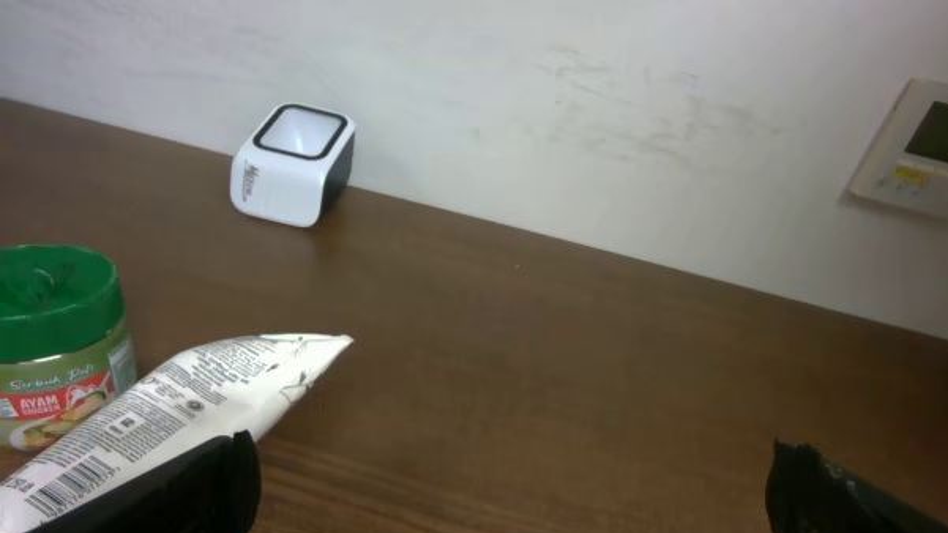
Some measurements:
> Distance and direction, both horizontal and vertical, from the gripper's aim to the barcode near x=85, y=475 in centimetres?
left by 16.5 cm, down by 8.3 cm
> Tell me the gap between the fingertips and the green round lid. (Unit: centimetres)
24.4 cm
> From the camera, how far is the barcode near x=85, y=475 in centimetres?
20.2 cm
